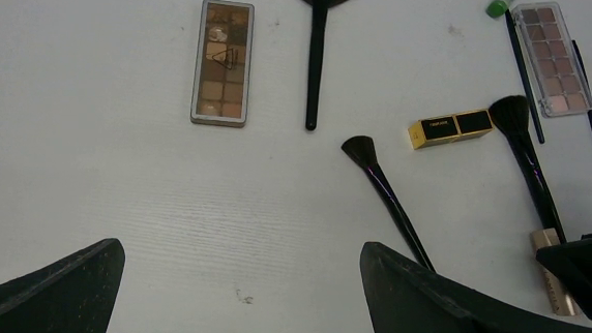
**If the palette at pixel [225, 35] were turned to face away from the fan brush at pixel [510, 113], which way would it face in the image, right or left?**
left

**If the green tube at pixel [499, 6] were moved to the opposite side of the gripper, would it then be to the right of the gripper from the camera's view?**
no

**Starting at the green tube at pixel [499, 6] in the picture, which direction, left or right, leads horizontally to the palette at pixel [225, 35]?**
left

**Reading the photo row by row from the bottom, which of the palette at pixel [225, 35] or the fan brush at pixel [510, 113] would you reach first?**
the fan brush

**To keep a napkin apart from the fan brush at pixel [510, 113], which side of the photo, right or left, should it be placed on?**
left

